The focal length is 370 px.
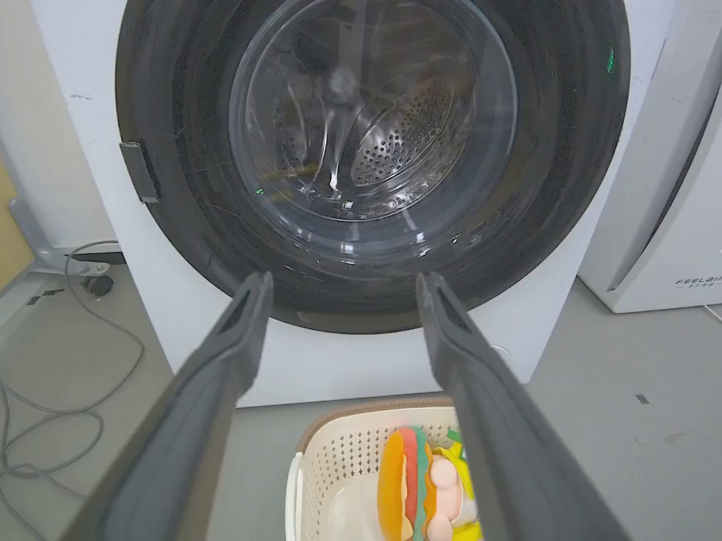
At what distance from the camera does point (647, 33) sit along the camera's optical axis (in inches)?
13.93

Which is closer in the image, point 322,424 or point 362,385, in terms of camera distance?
point 322,424

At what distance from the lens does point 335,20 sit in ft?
1.134

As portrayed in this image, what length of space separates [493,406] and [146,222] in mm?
457

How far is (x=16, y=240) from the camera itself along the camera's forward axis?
88.1 centimetres

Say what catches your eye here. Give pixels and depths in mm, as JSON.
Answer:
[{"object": "perforated steel drum", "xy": [400, 146], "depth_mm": 443}]

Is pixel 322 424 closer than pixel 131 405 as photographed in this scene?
Yes

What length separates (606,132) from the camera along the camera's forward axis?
361 millimetres

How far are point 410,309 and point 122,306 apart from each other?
31.55 inches

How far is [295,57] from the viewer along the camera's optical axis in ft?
1.192

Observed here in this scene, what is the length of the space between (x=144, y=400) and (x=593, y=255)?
1.052 metres

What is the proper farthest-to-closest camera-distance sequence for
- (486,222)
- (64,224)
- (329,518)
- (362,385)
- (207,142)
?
(64,224)
(362,385)
(329,518)
(486,222)
(207,142)

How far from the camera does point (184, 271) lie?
1.523ft

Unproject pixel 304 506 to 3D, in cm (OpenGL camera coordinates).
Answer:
(-6.5, -27.3, -42.6)

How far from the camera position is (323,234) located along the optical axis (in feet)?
1.585

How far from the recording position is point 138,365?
76.4cm

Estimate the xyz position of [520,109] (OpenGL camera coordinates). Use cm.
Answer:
(16.9, 17.2, -38.7)

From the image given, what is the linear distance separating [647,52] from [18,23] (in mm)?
1097
